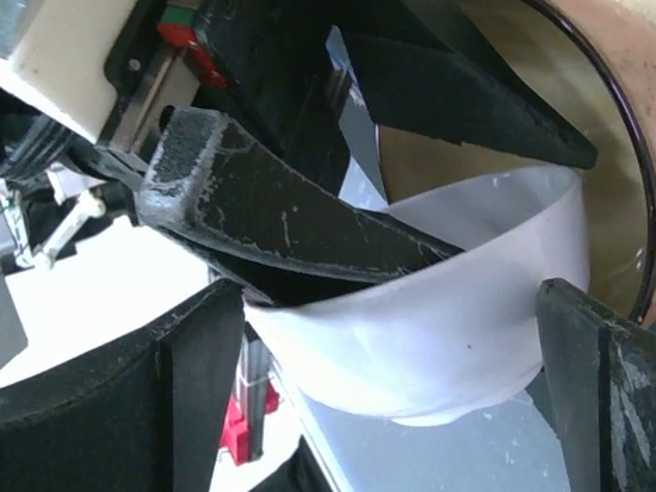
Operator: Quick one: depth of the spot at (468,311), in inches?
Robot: About 6 in.
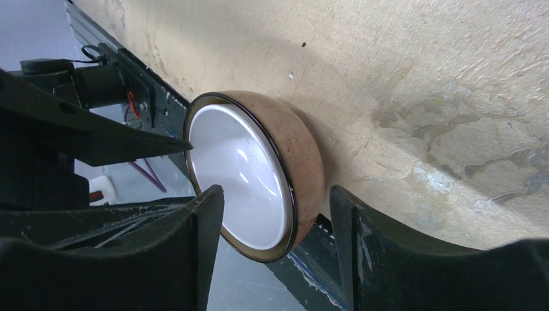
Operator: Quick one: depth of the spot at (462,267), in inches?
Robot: About 2 in.
